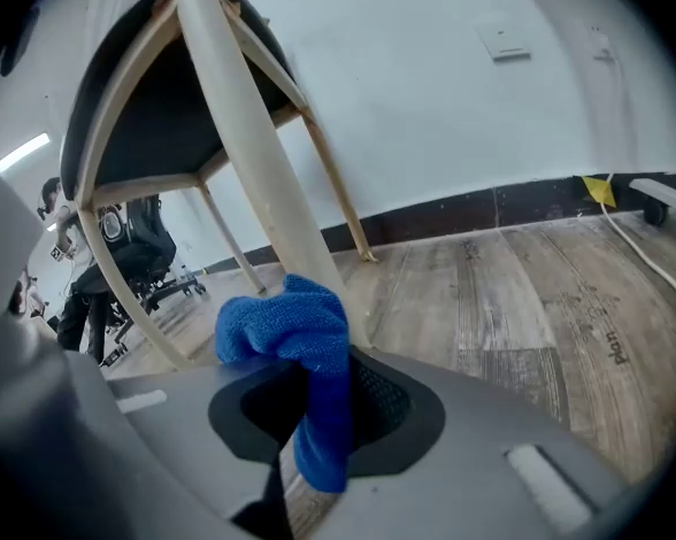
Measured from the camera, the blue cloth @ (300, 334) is 8.9 centimetres away.
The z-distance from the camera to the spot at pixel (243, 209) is 68.2 centimetres.
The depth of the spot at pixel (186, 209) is 100.4 centimetres.
